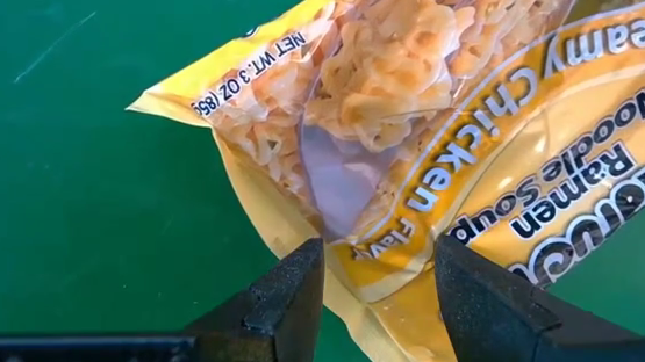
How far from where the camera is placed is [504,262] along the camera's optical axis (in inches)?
3.79

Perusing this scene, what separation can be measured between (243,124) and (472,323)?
0.236 ft

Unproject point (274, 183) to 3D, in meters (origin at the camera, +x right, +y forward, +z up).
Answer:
(-0.013, 0.102, -0.001)

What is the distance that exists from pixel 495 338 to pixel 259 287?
4.6 centimetres

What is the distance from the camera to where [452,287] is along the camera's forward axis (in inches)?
3.45

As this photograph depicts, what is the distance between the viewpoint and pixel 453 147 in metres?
0.096

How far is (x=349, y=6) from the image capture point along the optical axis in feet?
0.322

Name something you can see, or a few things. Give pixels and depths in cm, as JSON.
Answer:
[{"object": "yellow crinkly plastic noodle packet", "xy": [470, 151], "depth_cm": 9.6}]

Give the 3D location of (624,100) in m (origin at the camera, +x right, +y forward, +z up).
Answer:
(0.079, 0.093, 0.021)

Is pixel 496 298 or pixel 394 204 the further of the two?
pixel 394 204

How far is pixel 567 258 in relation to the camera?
95 mm

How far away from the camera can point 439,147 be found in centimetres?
9.7

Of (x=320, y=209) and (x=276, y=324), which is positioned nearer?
(x=276, y=324)

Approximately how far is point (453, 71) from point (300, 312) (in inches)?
2.70

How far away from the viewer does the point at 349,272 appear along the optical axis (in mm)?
103

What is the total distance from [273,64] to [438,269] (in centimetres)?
6.8

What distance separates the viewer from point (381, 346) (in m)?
0.106
